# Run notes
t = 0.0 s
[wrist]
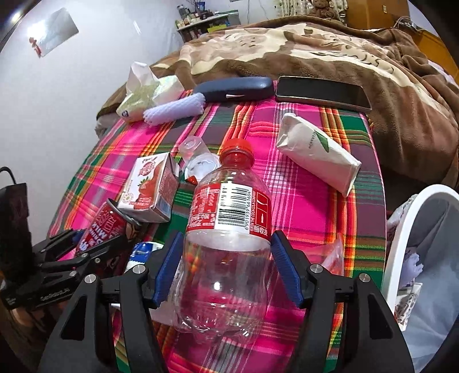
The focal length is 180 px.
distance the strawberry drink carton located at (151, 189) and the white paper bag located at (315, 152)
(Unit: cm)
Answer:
15.4
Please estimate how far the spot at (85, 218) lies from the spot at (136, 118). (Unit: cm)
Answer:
23.1
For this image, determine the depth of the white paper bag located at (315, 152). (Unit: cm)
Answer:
12.4
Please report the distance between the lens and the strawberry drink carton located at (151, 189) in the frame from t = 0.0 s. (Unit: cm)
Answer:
16.6
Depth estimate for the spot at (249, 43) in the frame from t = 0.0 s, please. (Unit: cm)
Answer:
64.1
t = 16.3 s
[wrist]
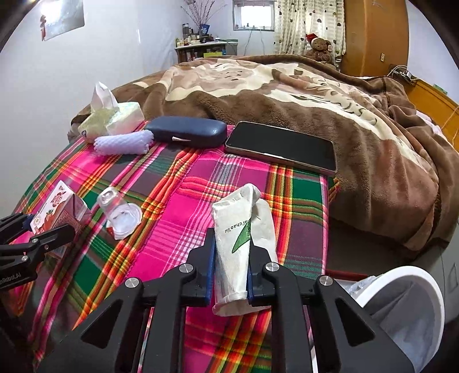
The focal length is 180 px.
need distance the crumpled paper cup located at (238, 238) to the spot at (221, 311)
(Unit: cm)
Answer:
4.5
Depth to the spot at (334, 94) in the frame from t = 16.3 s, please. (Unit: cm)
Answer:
53.0
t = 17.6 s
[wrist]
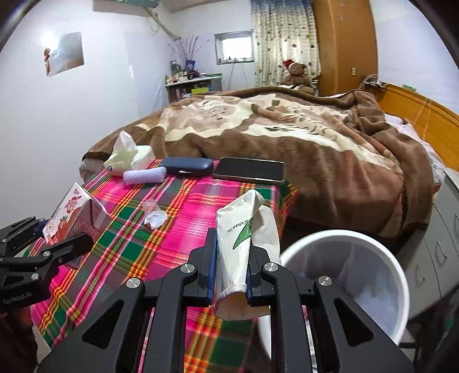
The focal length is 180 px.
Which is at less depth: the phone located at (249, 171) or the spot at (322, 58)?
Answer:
phone located at (249, 171)
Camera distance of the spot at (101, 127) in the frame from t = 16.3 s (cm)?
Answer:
25.6
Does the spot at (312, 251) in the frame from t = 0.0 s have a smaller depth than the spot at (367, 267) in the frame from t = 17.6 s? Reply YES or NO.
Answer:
YES
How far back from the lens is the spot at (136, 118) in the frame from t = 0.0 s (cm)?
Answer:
33.0
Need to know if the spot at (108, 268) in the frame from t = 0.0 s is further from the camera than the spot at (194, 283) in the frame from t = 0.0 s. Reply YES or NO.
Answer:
YES
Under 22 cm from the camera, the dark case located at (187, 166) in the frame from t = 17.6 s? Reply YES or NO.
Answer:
NO
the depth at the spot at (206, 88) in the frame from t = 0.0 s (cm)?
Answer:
27.0
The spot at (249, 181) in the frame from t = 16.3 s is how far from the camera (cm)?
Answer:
19.7
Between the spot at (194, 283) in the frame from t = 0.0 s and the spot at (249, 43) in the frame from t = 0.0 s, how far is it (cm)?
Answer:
96.4
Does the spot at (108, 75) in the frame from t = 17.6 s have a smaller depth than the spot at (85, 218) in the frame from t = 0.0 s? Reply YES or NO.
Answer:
NO
